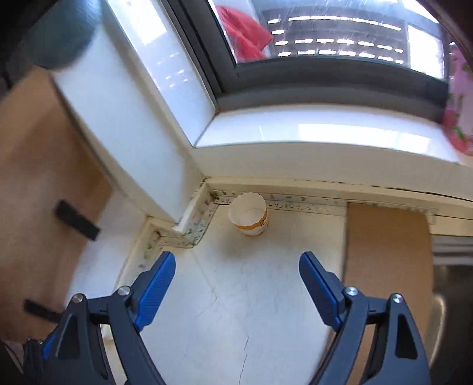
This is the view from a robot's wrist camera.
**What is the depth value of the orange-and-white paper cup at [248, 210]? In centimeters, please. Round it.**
I'd say 26 cm.

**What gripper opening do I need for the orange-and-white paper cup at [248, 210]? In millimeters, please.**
I'd say 66 mm.

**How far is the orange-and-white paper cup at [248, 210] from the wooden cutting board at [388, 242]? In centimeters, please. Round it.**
Approximately 22 cm.

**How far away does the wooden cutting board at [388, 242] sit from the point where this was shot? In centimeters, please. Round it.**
19 cm.

